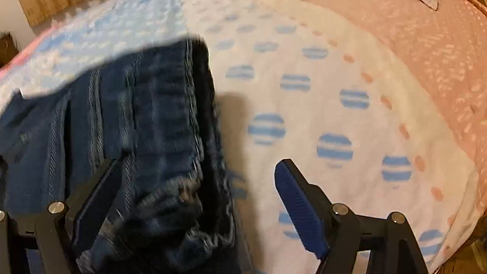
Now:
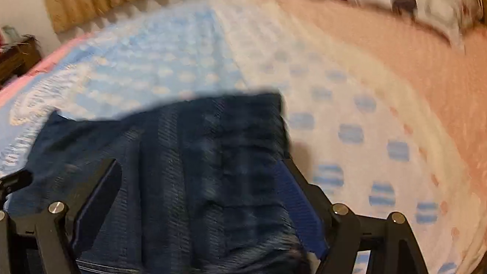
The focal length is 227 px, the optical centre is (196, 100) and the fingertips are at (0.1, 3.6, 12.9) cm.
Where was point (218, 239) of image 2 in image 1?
[132, 189]
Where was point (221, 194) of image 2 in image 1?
[133, 142]
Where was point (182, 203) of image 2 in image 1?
[101, 154]
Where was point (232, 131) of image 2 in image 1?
[145, 78]
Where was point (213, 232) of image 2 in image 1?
[128, 180]
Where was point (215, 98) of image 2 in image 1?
[139, 52]
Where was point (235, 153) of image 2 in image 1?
[148, 99]
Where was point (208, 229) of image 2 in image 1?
[124, 178]
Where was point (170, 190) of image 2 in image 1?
[93, 145]
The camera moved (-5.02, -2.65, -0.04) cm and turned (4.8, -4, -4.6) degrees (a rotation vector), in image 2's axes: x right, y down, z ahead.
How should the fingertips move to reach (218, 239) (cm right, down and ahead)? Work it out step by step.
In image 1: (132, 189)
Lens distortion: too large to triangulate
Depth by eye ≈ 13.5 cm
Right of the camera ≈ 1.5 cm
Down from the camera ≈ 9.6 cm
From the fingertips = (right, down, depth) - fingertips = (1.5, 9.6, 13.5) - (0.1, 3.6, 12.9) = (1.4, 6.0, 0.6) cm
Between the fingers? no
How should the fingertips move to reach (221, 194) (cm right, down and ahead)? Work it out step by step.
In image 1: (133, 142)
Lens distortion: small
Without the rotation = (133, 142) rotated by (-4.8, 4, 4.6) degrees = (145, 156)
Parallax in x = 145 - 221 = -76 px
Pixels from centre = 145 - 196 = -51 px
Depth = (focal length · move right - pixels from centre · move ahead) / parallax = (227 · (-5.02) - (-51) · (-0.04)) / (-76) = (-1139.54 - 2.04) / (-76) = -1141.58 / (-76) = 15.0 cm
Right of the camera ≈ 1.8 cm
Down from the camera ≈ 6.7 cm
From the fingertips = (right, down, depth) - fingertips = (1.8, 6.7, 15.0) - (0.1, 3.6, 12.9) = (1.7, 3.1, 2.1) cm
Between the fingers? no
